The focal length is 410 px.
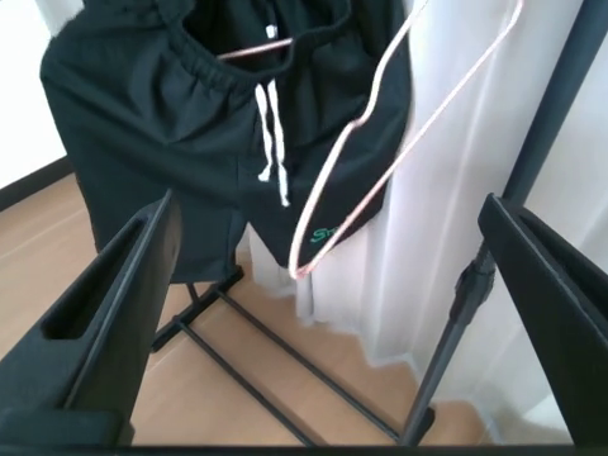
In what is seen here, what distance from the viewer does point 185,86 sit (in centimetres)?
46.7

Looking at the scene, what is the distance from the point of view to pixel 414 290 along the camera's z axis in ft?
3.544

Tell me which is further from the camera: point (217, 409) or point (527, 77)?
point (217, 409)

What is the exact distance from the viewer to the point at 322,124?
0.589 metres

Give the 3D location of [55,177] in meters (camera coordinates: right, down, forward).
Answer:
(-1.204, -0.241, 1.945)

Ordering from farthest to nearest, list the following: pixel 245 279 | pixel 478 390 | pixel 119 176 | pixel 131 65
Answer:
pixel 245 279, pixel 478 390, pixel 119 176, pixel 131 65

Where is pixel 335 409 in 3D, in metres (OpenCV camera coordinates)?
(0.091, 0.544, 1.214)

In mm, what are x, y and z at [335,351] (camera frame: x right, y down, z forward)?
(101, 410, 1351)

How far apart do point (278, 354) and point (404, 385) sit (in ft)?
1.356

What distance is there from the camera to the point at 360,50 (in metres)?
0.568

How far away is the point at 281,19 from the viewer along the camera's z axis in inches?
20.62

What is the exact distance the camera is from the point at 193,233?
26.06 inches

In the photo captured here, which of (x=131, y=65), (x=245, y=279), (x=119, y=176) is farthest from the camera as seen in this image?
(x=245, y=279)

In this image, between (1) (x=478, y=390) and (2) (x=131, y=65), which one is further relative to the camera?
(1) (x=478, y=390)

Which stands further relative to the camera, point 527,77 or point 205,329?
point 205,329

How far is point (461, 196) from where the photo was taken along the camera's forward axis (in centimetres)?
84.5

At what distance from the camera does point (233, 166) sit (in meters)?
0.586

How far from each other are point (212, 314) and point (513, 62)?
47.06 inches

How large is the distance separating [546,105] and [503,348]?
2.787 feet

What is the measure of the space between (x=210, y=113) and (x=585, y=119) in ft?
1.653

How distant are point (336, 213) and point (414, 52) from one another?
28.9cm

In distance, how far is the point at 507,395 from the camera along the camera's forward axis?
105.5cm

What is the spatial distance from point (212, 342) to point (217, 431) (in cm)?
29.1
